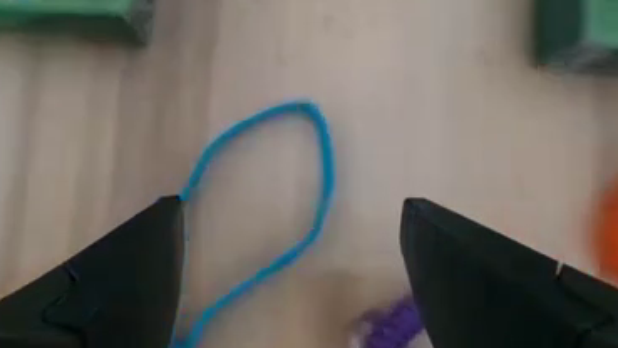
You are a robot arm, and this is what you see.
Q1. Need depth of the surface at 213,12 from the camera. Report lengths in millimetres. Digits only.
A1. 153

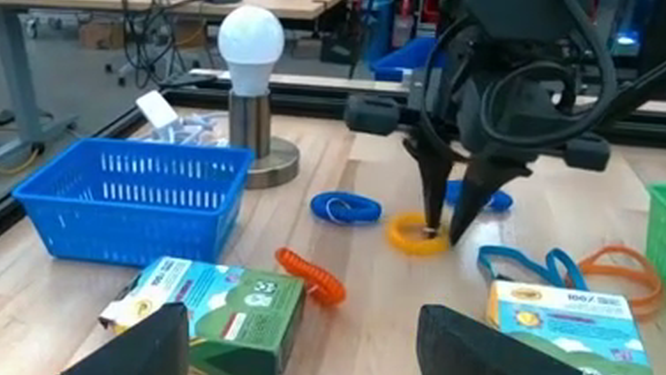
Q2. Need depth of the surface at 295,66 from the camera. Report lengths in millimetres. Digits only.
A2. 3019

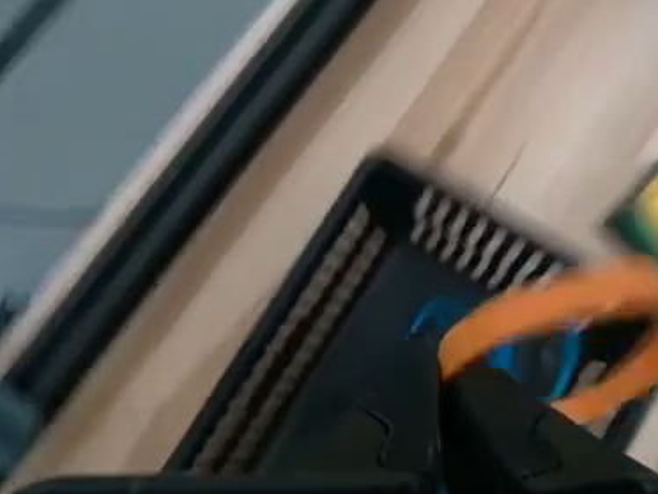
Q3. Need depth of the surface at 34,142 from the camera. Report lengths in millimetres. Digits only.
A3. 1184

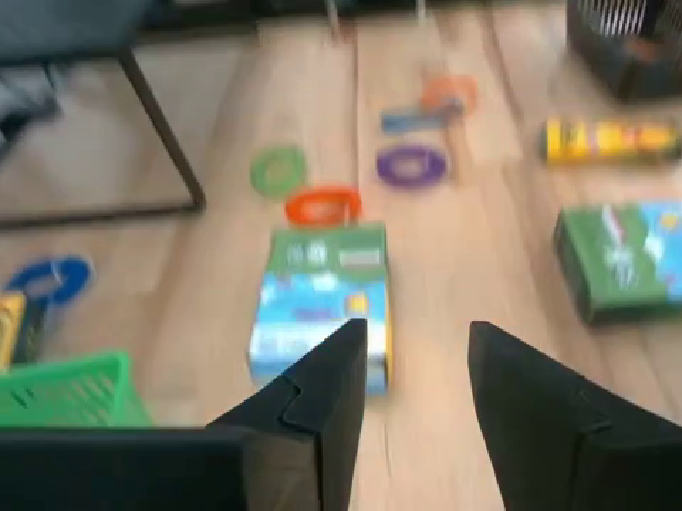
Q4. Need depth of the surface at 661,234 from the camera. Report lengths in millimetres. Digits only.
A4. 255

